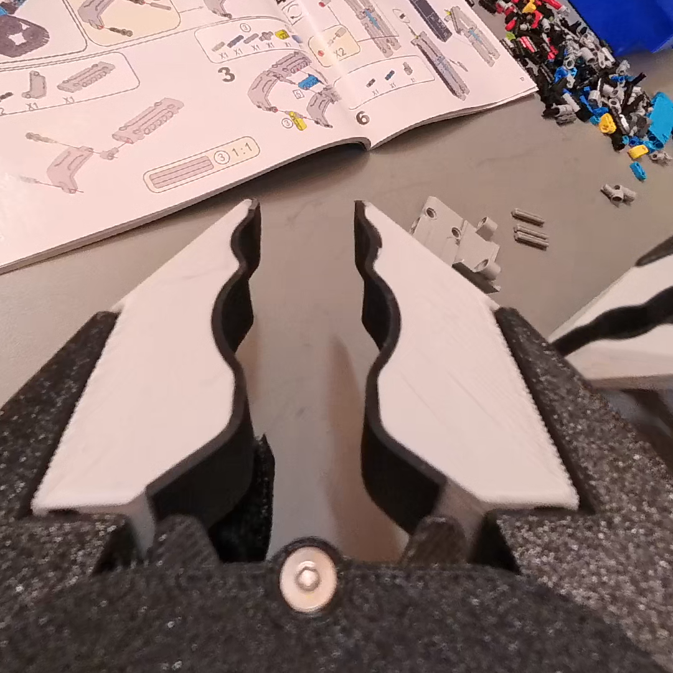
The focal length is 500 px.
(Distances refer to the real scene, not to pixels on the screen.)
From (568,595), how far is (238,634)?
3.5 cm

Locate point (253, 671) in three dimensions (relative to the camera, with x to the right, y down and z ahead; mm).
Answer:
(-8, 29, 51)

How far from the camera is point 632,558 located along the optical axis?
0.064 metres

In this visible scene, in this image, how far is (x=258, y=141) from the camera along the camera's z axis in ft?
0.629

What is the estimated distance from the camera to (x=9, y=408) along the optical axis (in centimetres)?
7.5

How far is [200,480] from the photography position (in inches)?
2.77

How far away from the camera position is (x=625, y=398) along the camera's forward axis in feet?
0.917

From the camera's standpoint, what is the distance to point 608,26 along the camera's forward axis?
0.434 m

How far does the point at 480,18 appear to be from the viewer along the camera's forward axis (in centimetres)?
35.1

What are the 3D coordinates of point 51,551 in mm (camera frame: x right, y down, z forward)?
(-33, 24, 61)

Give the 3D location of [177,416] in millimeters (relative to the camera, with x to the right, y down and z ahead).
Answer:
(-24, 11, 75)

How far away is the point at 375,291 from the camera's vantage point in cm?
10.5

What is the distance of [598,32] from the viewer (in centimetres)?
44.3
